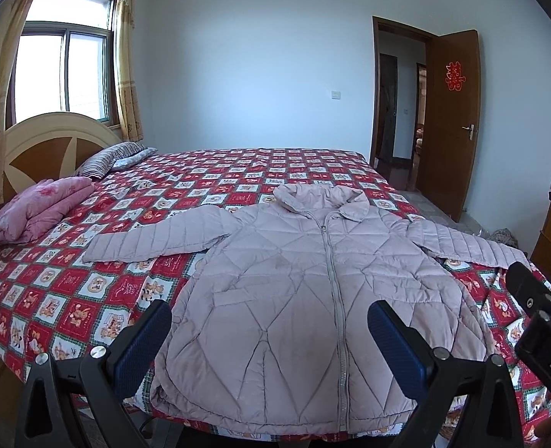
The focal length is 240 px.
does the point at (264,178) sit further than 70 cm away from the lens yes
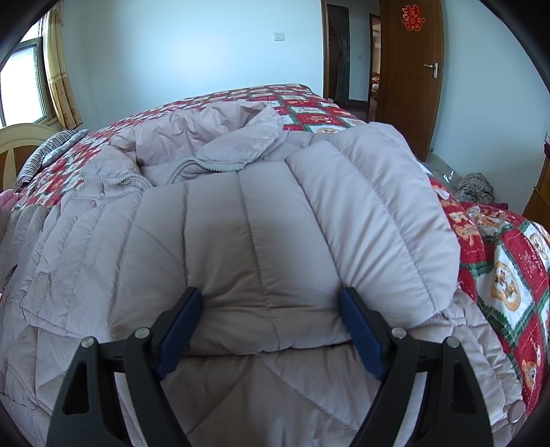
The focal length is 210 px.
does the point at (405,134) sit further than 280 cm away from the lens no
